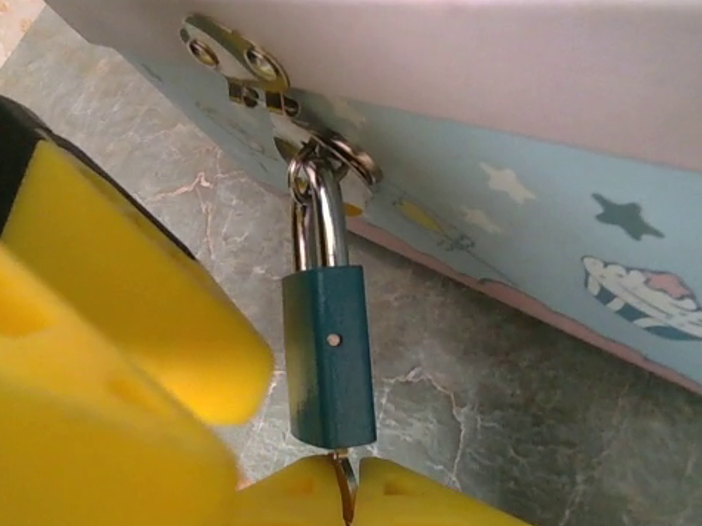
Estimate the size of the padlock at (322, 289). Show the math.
Actual size ≈ 4.6 cm
Edge pixels: (313, 145), (334, 450)
Size in pixels = √((334 − 313)² + (450 − 145)²) = 306 px
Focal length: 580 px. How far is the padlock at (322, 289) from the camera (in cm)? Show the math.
Distance from the camera = focal length × actual size ÷ size in pixels = 580 × 4.6 ÷ 306 = 8.7 cm
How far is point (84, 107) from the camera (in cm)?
34.7
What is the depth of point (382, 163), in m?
0.086
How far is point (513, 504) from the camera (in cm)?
10.8
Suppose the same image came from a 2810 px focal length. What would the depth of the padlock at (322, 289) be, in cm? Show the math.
Distance from the camera = focal length × actual size ÷ size in pixels = 2810 × 4.6 ÷ 306 = 42.2 cm
